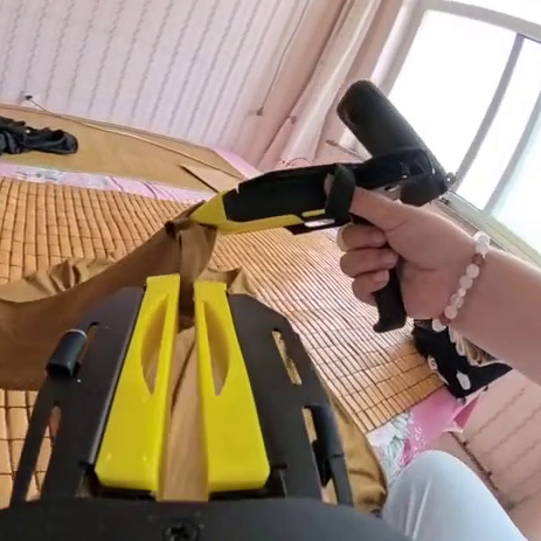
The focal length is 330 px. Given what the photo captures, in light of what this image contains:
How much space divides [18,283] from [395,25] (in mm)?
2681

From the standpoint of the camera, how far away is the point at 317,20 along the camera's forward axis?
2.060 metres

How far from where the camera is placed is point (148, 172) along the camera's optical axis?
120.1 centimetres

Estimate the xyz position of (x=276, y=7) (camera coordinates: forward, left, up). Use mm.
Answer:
(1860, -139, 1788)

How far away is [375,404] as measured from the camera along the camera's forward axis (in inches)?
25.42

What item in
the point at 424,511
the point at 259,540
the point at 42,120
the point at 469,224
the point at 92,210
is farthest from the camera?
the point at 469,224

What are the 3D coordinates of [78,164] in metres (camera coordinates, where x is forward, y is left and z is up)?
(0.986, 0.658, 0.385)

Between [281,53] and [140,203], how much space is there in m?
1.864

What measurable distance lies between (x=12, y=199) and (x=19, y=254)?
0.802 ft

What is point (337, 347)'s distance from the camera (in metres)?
0.758

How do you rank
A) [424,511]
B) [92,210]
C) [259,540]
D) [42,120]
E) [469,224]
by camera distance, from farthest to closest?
[469,224], [42,120], [92,210], [424,511], [259,540]

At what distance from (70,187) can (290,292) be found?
27.37 inches

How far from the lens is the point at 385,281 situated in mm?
242

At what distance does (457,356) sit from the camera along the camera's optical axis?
0.852 m

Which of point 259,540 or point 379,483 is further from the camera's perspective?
point 379,483

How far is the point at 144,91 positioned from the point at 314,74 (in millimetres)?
1259

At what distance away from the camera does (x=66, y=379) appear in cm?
6.8

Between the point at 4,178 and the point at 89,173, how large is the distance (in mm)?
313

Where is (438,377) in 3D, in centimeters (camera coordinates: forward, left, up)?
(87.3, -49.5, -29.7)

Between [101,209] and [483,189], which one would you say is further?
[483,189]

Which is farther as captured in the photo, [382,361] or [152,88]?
[152,88]

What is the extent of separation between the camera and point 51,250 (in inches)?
21.83

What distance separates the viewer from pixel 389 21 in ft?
6.321
